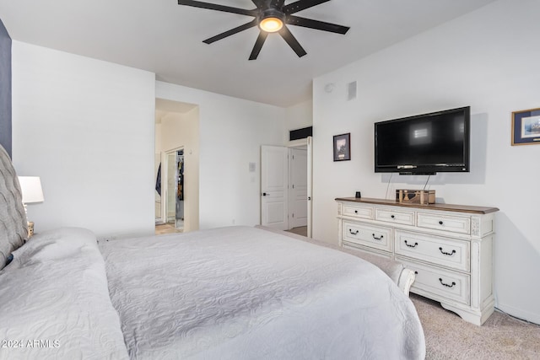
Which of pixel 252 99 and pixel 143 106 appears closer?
pixel 143 106

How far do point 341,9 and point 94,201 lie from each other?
12.7ft

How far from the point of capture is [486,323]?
2.22 m

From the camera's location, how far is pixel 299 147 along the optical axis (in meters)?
6.19

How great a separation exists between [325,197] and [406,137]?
5.22 ft

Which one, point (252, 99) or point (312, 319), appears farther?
point (252, 99)

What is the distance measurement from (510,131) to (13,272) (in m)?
3.58

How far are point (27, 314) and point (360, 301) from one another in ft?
4.30

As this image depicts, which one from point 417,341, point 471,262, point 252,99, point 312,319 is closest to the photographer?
point 312,319

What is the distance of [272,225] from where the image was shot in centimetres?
572

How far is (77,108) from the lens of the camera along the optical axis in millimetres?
3488

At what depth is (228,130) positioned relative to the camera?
5.18 m

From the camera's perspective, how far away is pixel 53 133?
11.0 feet

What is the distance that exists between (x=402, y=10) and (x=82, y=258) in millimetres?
3286

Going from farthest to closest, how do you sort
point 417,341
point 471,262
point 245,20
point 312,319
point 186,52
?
point 186,52 > point 245,20 > point 471,262 > point 417,341 > point 312,319

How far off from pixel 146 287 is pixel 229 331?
53 centimetres

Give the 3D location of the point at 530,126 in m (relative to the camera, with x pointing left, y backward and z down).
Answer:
(-2.28, -2.25, -0.47)

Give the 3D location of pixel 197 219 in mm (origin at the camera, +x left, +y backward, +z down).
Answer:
(1386, -4883, 753)

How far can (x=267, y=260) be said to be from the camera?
1608mm

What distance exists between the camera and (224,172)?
5.12 meters

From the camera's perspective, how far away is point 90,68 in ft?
11.7

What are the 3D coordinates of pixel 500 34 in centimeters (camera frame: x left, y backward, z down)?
(-217, -242, -137)
